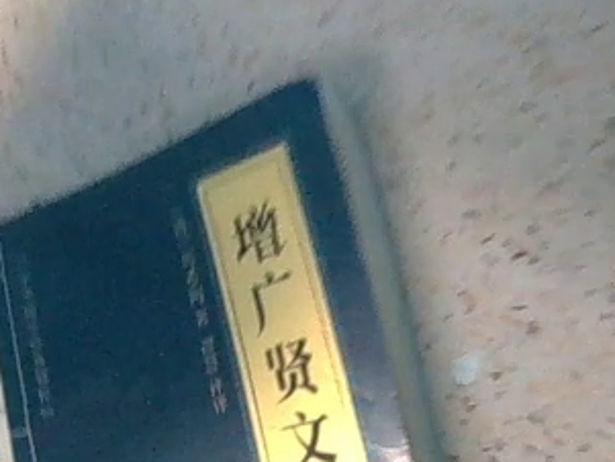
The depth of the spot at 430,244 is 21.1 centimetres.
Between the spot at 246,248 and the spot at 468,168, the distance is 6.2 centimetres.
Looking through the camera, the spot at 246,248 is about 21.2 centimetres away.
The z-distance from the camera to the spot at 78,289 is 23.9 centimetres.
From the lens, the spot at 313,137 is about 20.2 centimetres away.
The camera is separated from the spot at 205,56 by 24.8 centimetres.
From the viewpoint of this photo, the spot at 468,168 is 21.0 centimetres away.
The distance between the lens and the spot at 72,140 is 26.4 centimetres.
